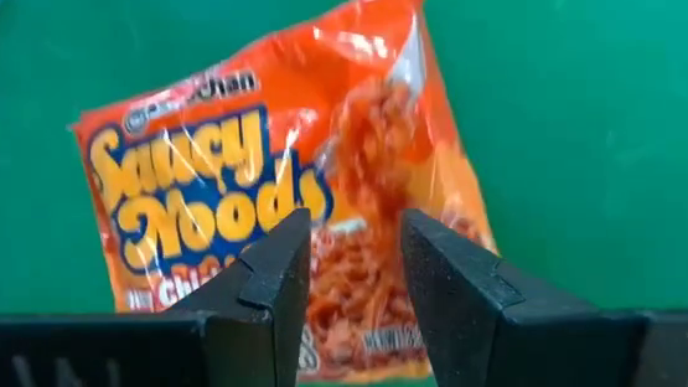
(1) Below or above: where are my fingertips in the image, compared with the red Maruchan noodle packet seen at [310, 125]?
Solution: Below.
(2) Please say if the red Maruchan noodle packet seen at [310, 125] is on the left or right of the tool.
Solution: Left!
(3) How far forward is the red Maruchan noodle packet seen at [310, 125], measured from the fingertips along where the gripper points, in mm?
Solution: 24 mm.
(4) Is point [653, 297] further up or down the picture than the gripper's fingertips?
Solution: Down.
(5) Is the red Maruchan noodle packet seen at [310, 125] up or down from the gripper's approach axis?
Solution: Up.
